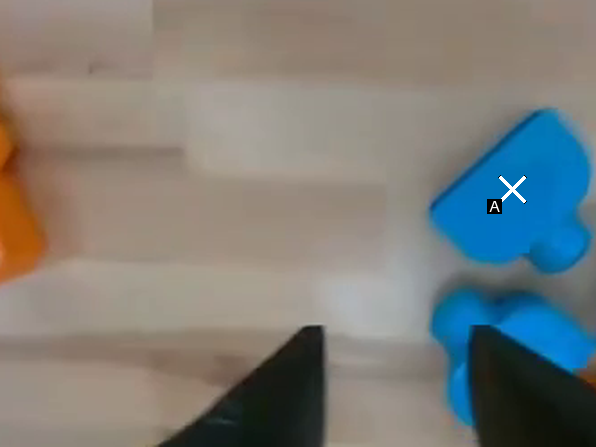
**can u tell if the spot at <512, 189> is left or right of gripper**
right

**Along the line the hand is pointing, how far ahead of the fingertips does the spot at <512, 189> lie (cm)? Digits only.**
13.4

